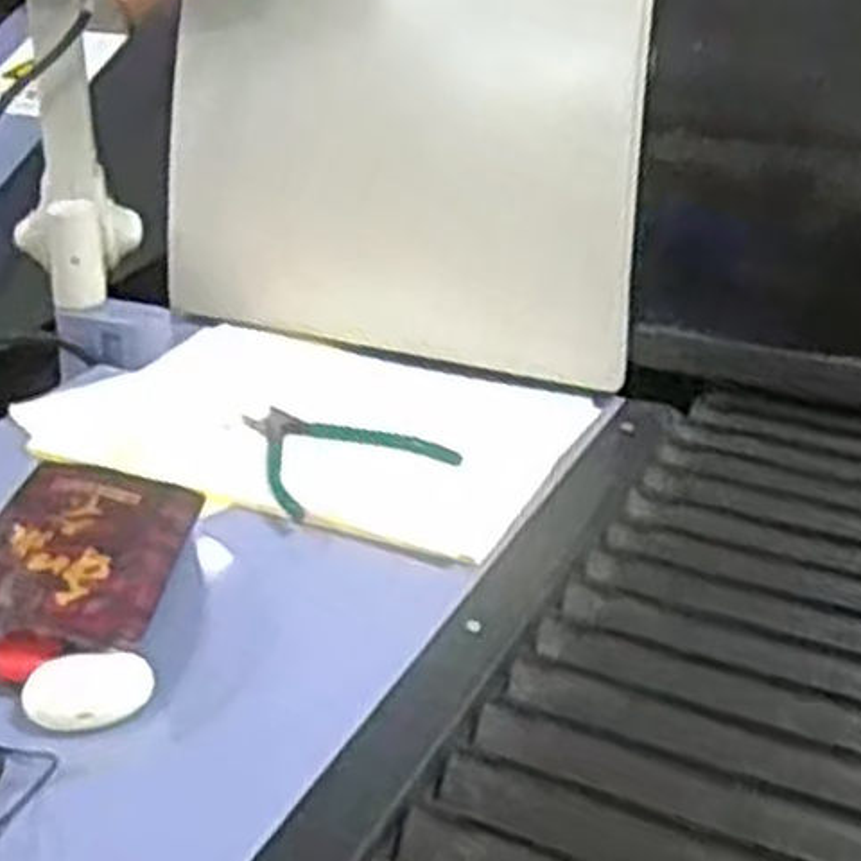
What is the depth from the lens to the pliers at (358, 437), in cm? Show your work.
Opposite edges: (281, 513), (458, 451)
Physical size across the view ≈ 11.9 cm
Size in the image = √((458 - 281)² + (513 - 451)²) = 188 px
Focal length ≈ 1400 px
Distance = focal length × physical size / size in the image = 1400 × 11.9 / 188 = 88.6 cm
